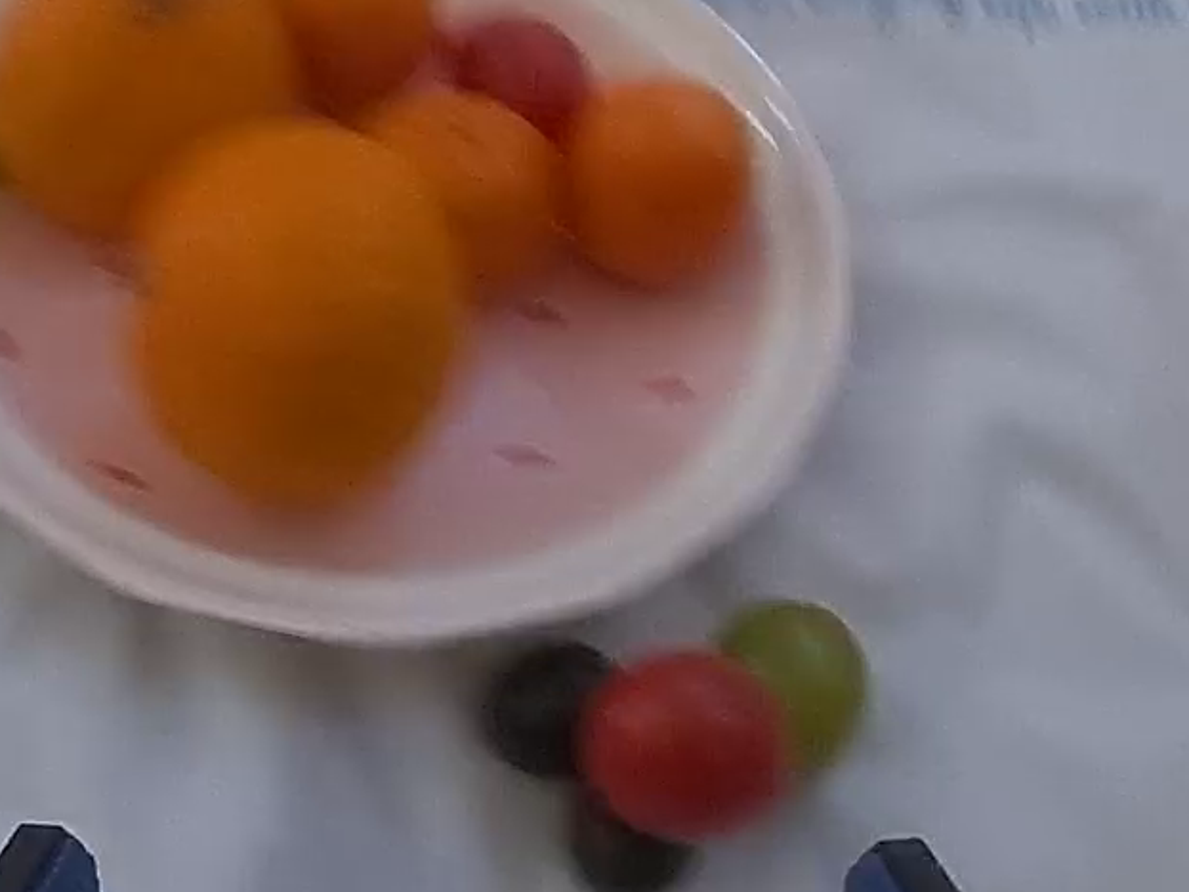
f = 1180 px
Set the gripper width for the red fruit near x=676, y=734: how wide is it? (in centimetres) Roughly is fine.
3 cm

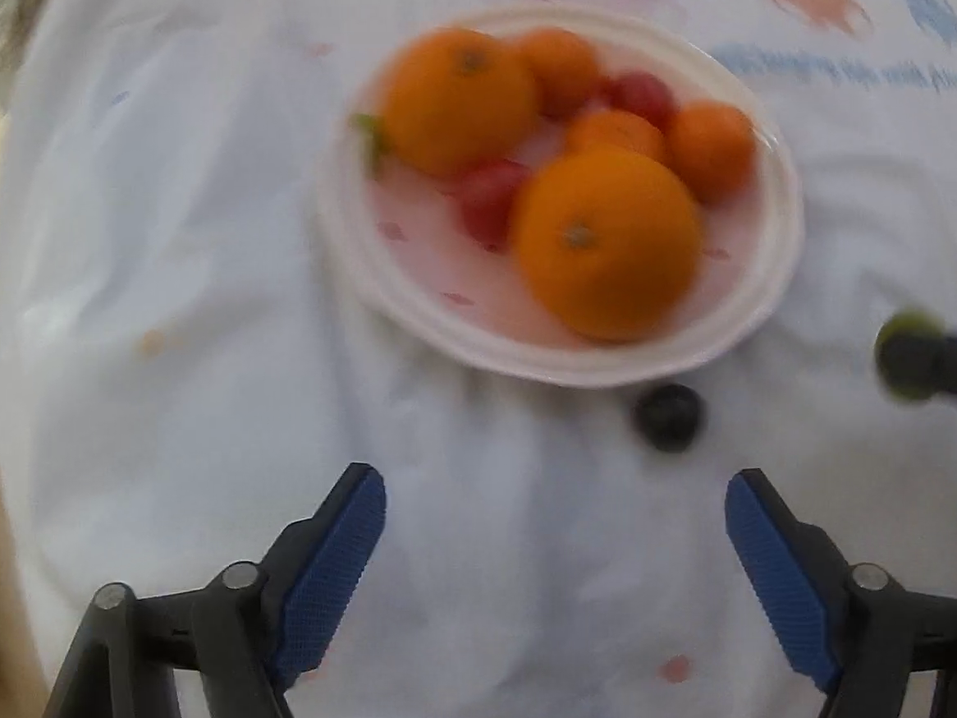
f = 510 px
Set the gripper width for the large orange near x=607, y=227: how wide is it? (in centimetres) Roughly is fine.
6 cm

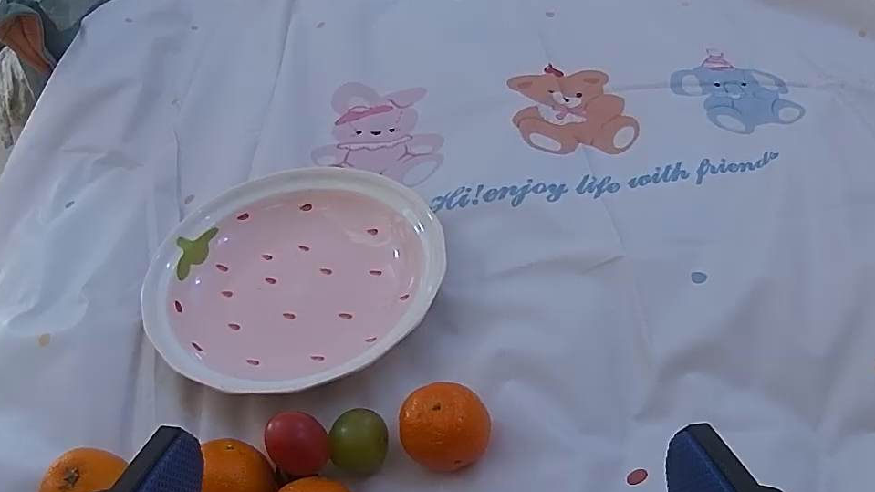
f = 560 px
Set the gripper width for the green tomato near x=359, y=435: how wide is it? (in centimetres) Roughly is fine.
3 cm

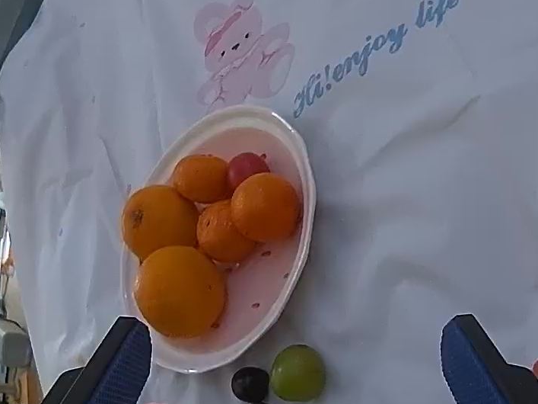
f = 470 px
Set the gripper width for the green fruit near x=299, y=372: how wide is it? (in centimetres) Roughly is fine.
3 cm

